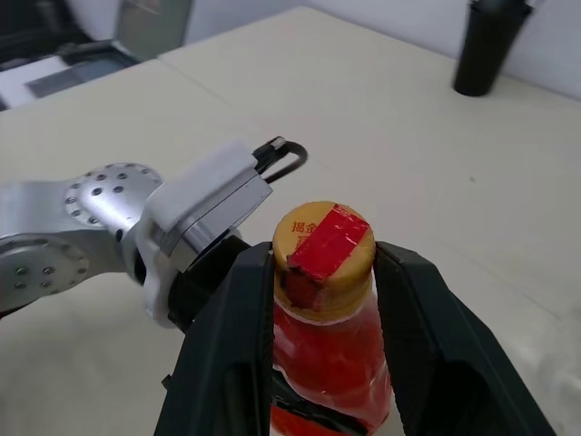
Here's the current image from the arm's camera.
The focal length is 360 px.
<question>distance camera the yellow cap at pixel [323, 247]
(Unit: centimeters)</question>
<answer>9.2 cm</answer>
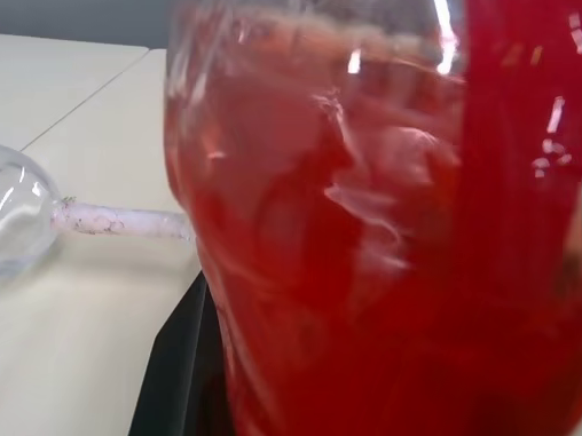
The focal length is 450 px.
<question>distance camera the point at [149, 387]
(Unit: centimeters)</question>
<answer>6.2 cm</answer>
